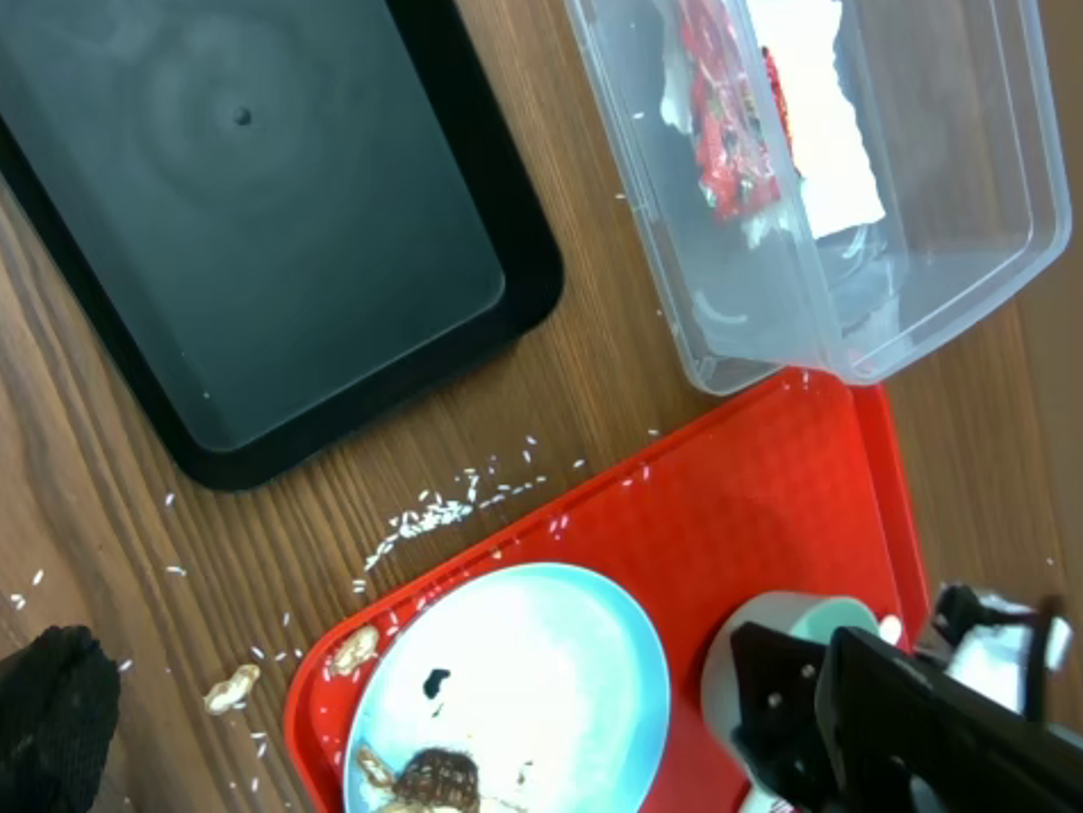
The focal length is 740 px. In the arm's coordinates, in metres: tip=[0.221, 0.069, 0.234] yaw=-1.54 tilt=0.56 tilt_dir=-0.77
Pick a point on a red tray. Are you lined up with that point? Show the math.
Red tray: at (756, 506)
Going straight down, the gripper lands at: (229, 440)
Error right in the image ≈ 0.307 m
Error up in the image ≈ -0.054 m
Image right, in the arm's axes = (cos(yaw), sin(yaw)) = (cos(-1.54), sin(-1.54)) = (0.031, -1.000)
Image up, in the arm's axes = (-sin(yaw), cos(yaw)) = (1.000, 0.031)
Move = error right * image right + error up * image up = 0.307 * (0.031, -1.000) + (-0.054) * (1.000, 0.031) = (-0.044, -0.309) m
New position = tip + move = (0.221, 0.069) + (-0.044, -0.309) = (0.177, -0.240) m
Distance to move = sqrt((-0.044)^2 + (-0.309)^2) = 0.312 m
Lined up (within 0.02 m)? 0.312 >= 0.02, so no
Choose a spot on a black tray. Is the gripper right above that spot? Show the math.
Black tray: at (387, 190)
Going straight down, the gripper lands at: (229, 440)
Error right in the image ≈ 0.072 m
Error up in the image ≈ 0.113 m
Image right, in the arm's axes = (cos(yaw), sin(yaw)) = (cos(-1.54), sin(-1.54)) = (0.031, -1.000)
Image up, in the arm's axes = (-sin(yaw), cos(yaw)) = (1.000, 0.031)
Move = error right * image right + error up * image up = 0.072 * (0.031, -1.000) + 0.113 * (1.000, 0.031) = (0.115, -0.068) m
New position = tip + move = (0.221, 0.069) + (0.115, -0.068) = (0.336, 0.001) m
Distance to move = sqrt(0.115^2 + (-0.068)^2) = 0.134 m
Lined up (within 0.02 m)? 0.134 >= 0.02, so no
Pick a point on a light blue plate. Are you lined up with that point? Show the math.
Light blue plate: at (540, 634)
Going straight down, the gripper lands at: (229, 440)
Error right in the image ≈ 0.154 m
Error up in the image ≈ -0.108 m
Image right, in the arm's axes = (cos(yaw), sin(yaw)) = (cos(-1.54), sin(-1.54)) = (0.031, -1.000)
Image up, in the arm's axes = (-sin(yaw), cos(yaw)) = (1.000, 0.031)
Move = error right * image right + error up * image up = 0.154 * (0.031, -1.000) + (-0.108) * (1.000, 0.031) = (-0.103, -0.157) m
New position = tip + move = (0.221, 0.069) + (-0.103, -0.157) = (0.118, -0.088) m
Distance to move = sqrt((-0.103)^2 + (-0.157)^2) = 0.188 m
Lined up (within 0.02 m)? 0.188 >= 0.02, so no
